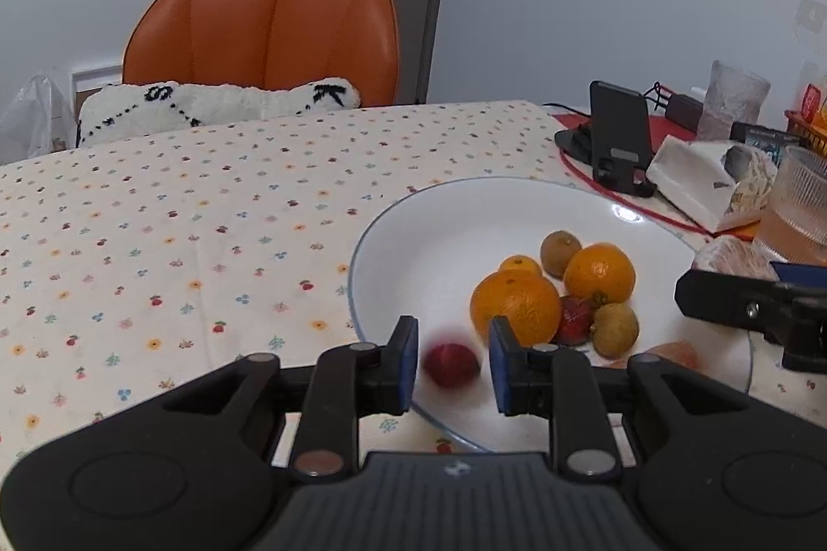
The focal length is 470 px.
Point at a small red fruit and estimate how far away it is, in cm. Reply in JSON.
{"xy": [451, 365], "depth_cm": 18.9}
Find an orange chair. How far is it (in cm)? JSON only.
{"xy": [261, 32], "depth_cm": 67.4}
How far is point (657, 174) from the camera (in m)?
0.39
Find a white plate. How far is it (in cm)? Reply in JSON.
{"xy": [436, 250], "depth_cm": 25.9}
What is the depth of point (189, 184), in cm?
31.0
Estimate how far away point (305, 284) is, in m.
0.24
